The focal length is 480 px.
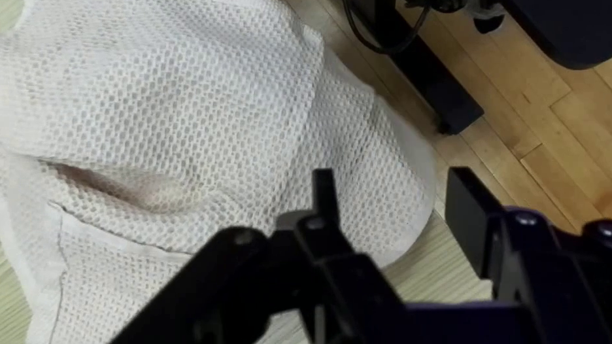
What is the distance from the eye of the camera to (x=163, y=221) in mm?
281

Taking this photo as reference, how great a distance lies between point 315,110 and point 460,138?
782 millimetres

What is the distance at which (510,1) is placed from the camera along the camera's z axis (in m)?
0.246

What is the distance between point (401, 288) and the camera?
310 millimetres

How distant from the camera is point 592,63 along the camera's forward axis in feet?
0.788

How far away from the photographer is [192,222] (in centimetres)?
27.8

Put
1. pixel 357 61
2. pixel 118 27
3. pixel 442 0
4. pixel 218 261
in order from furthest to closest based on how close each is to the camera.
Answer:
pixel 357 61 > pixel 442 0 > pixel 118 27 > pixel 218 261

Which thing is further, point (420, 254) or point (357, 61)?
point (357, 61)

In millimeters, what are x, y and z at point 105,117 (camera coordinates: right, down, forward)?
(-119, -32, 282)

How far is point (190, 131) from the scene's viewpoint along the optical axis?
0.298 meters

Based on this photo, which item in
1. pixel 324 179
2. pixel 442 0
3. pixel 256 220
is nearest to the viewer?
pixel 324 179

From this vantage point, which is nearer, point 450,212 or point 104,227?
point 450,212

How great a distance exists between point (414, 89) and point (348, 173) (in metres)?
0.766

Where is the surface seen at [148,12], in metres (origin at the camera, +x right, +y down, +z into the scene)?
(-0.107, -0.109, 0.321)

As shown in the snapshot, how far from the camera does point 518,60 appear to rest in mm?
1006

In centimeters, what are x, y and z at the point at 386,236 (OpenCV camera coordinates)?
(5.2, 4.1, 31.2)

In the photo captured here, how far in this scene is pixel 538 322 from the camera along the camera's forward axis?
0.271ft

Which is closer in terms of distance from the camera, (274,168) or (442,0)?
(274,168)

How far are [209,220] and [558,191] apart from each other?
2.985ft

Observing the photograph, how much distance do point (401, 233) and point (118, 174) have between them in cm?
18.0

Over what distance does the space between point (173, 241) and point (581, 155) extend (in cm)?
95.2

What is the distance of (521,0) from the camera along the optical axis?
24.4 cm

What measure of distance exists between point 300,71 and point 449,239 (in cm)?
14.5
